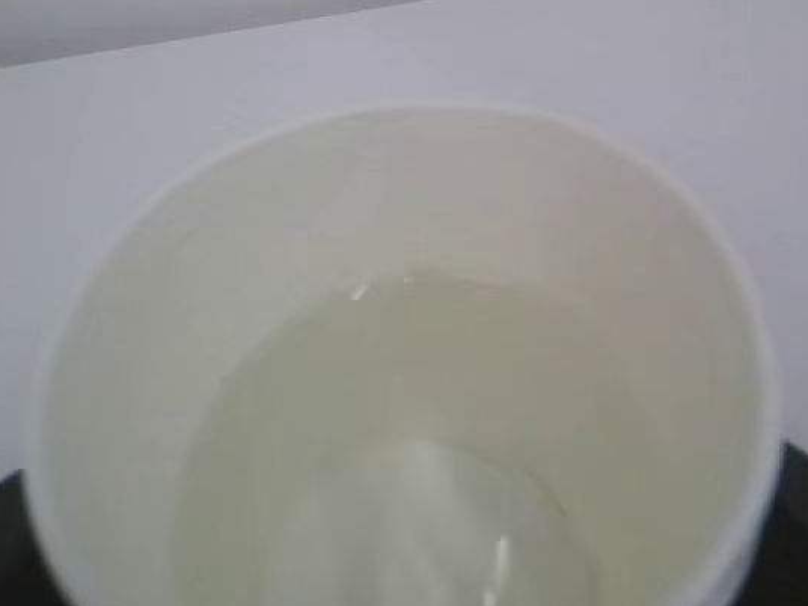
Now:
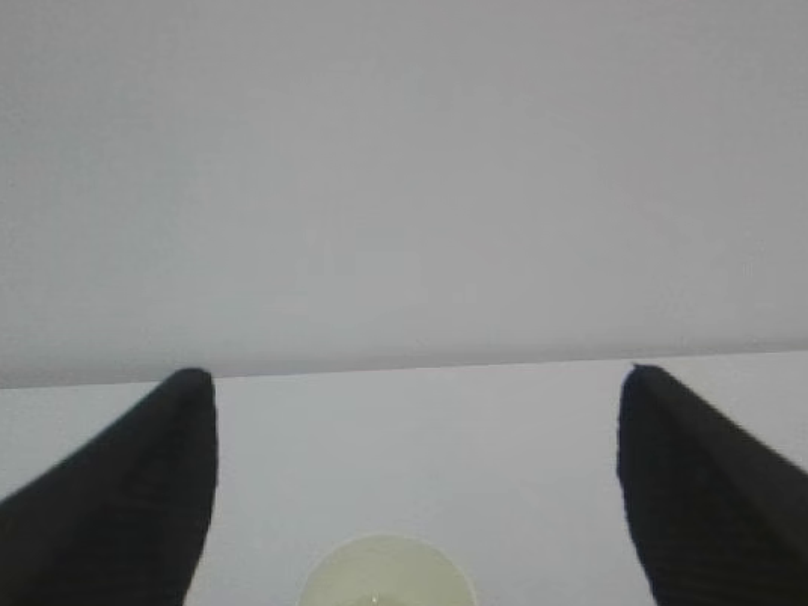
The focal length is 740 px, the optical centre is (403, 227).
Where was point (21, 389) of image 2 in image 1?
out of view
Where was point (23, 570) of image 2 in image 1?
on the gripper
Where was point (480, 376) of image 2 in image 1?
out of view
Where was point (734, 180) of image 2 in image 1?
out of view
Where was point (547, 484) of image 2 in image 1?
[701, 88]
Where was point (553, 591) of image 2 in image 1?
[764, 236]
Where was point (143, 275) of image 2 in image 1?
out of view
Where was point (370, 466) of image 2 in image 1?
[385, 107]
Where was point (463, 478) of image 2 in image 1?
[550, 101]
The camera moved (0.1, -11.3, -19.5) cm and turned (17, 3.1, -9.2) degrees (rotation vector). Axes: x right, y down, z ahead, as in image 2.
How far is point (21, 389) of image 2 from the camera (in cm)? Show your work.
Same point in image 1: out of view, so can't triangulate
Estimated depth ≈ 48.7 cm
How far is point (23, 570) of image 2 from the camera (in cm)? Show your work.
Same point in image 1: it moves with the camera, so can't triangulate
Estimated depth ≈ 6.5 cm
